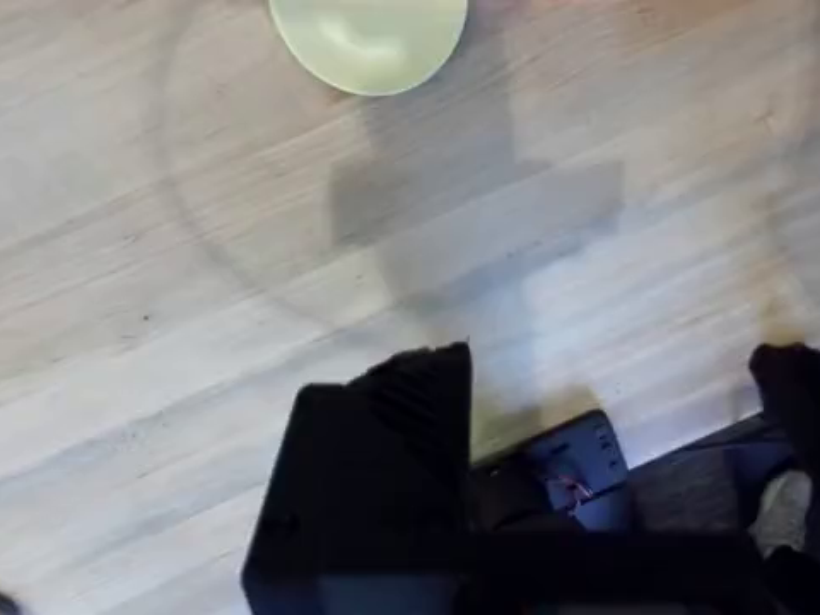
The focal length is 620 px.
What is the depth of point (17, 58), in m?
0.354
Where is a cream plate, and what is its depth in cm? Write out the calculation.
Location: (369, 40)
Edge pixels: (287, 48), (455, 48)
Apparent span = 455 − 287 = 168 px
Actual span ≈ 10.0 cm
Distance = focal length × actual span ÷ apparent span = 620 × 10.0 ÷ 168 = 36.9 cm
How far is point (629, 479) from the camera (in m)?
0.528
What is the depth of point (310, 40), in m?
0.371
